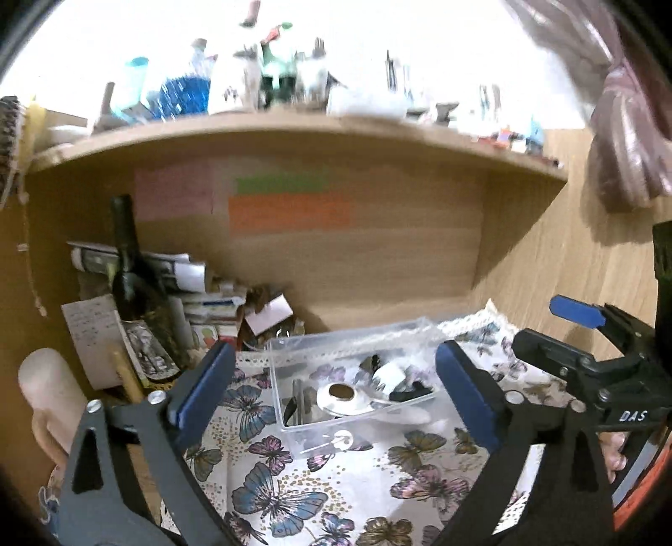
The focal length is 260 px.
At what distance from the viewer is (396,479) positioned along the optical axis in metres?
0.21

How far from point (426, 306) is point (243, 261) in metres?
0.40

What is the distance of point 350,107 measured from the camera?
0.17 m

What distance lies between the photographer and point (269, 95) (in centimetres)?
21.8

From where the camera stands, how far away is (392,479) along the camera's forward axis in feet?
0.68

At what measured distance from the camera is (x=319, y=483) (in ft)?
0.67

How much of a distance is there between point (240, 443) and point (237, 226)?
0.33 metres

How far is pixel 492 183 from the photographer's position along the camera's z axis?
465 millimetres

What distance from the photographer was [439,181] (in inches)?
18.06

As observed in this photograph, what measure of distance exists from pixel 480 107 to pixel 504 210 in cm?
21.9

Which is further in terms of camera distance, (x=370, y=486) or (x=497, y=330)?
(x=497, y=330)

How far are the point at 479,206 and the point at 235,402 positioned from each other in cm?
59.3

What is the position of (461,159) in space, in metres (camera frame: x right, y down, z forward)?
(0.184, -0.162, 0.319)

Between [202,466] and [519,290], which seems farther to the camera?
[519,290]

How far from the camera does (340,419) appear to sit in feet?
0.72

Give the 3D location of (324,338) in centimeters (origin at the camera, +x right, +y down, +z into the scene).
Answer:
(-1.6, 9.8, 37.0)

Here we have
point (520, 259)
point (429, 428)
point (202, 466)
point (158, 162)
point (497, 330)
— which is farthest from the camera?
point (497, 330)
